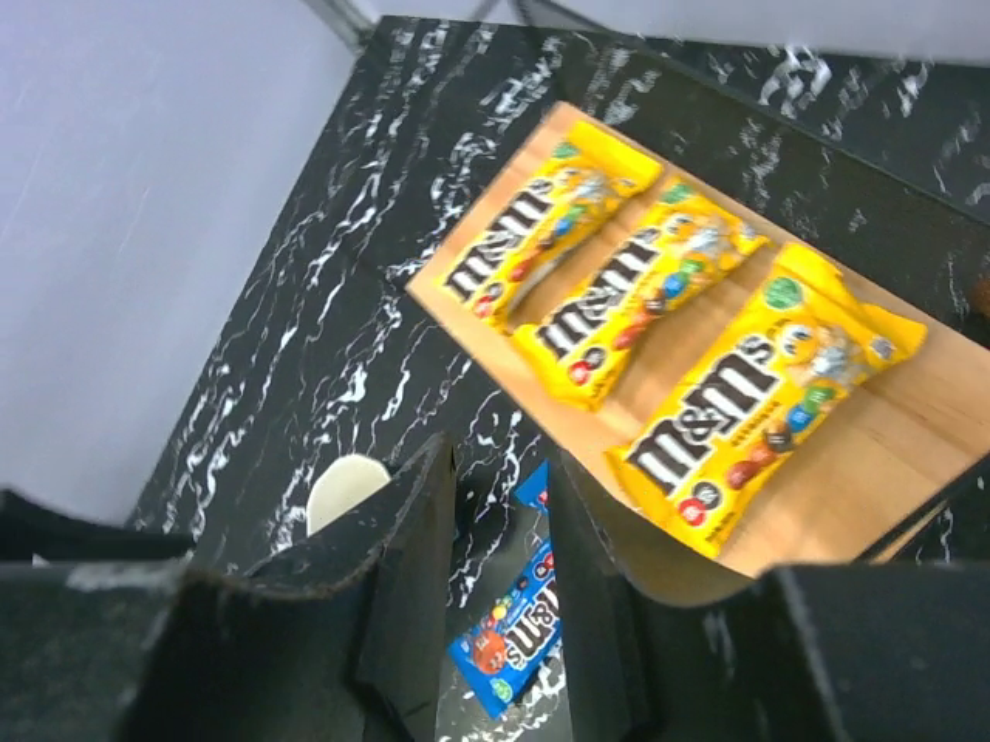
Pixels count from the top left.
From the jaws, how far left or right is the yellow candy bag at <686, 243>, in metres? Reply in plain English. It comes to 0.088 m to the right.
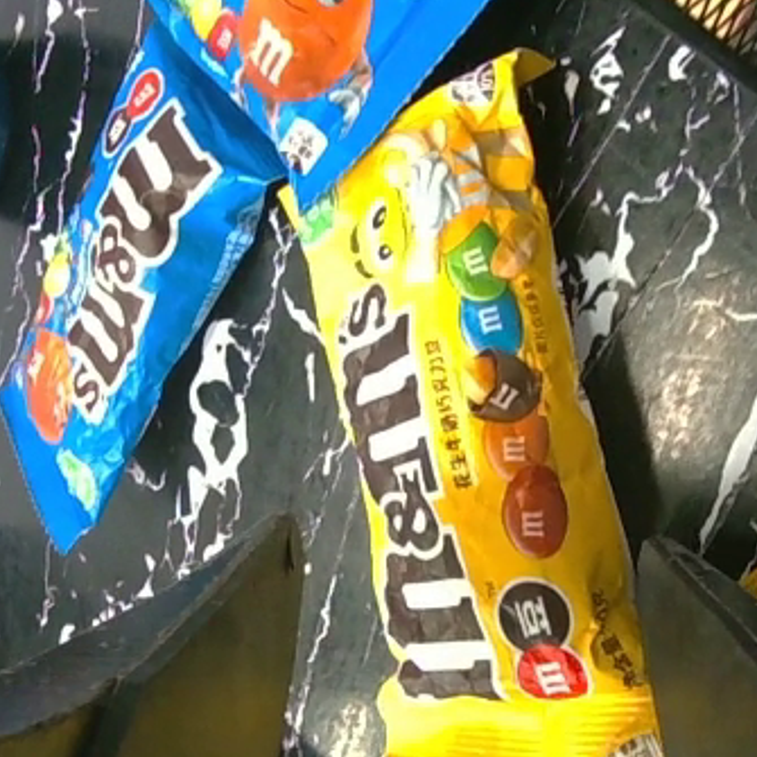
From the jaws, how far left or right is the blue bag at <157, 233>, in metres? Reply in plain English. It comes to 0.069 m to the left.
